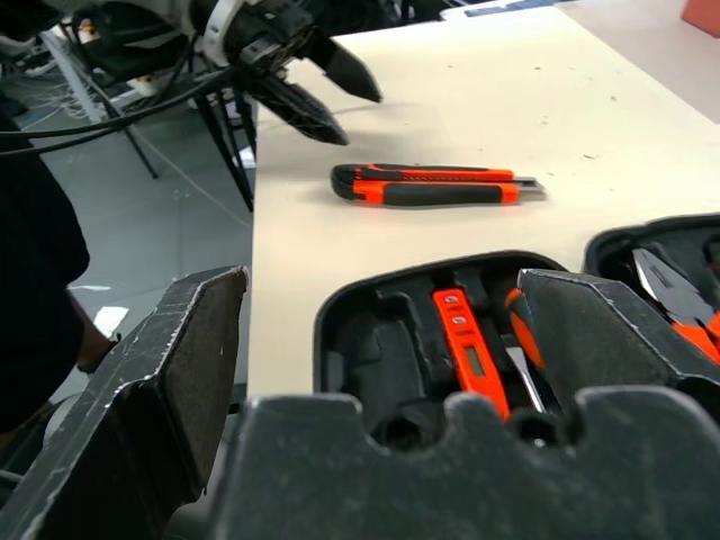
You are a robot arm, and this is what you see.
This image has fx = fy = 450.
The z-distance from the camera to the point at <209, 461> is 2.8 in.
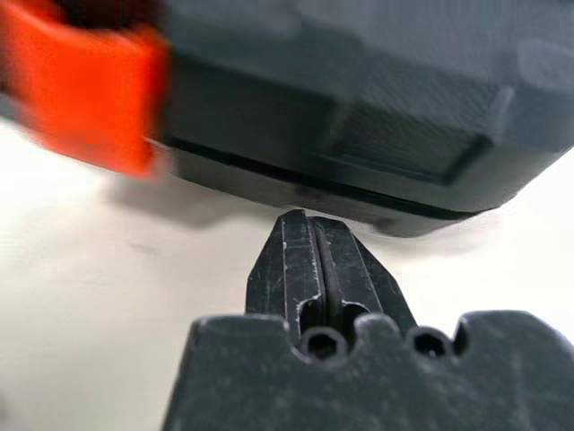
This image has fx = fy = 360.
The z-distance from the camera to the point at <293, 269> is 2.6 in.
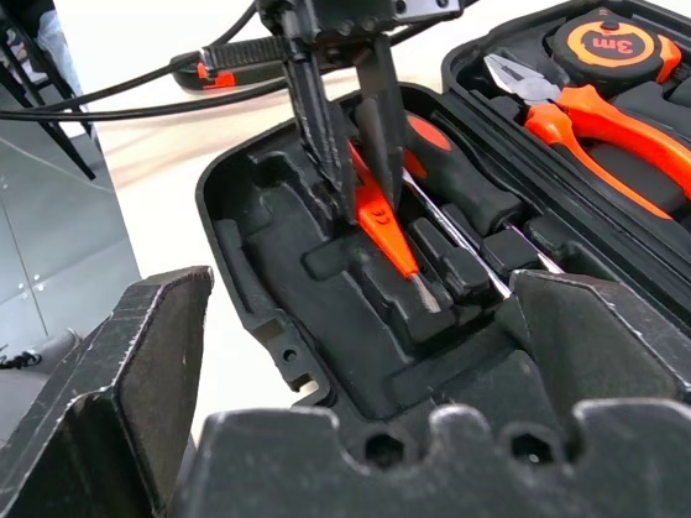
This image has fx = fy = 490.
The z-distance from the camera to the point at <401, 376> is 7.3 in.
